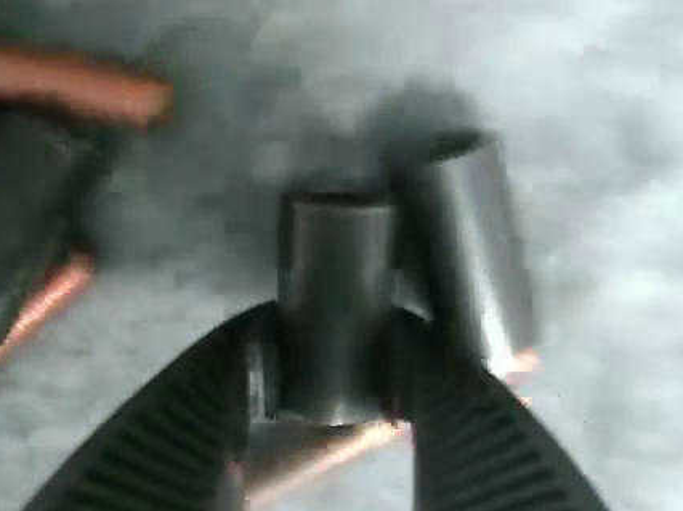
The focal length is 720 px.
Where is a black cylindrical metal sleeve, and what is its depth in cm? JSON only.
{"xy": [337, 265], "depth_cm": 11.0}
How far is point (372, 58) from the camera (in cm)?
11.8
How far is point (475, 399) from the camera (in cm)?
10.1
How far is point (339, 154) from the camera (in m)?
0.122
